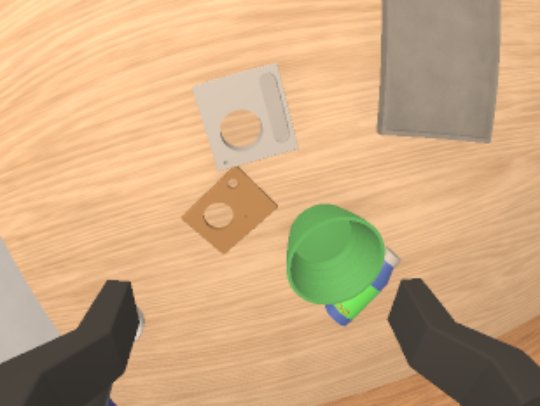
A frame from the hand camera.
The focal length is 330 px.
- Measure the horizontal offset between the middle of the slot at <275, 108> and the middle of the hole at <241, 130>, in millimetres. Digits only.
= 44
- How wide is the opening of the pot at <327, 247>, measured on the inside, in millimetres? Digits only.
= 114
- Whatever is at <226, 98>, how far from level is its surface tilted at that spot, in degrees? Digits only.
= 0
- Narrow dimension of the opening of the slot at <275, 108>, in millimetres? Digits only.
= 19
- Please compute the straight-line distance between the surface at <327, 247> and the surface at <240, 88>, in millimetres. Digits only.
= 242
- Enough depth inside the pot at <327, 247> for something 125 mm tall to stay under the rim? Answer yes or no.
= No
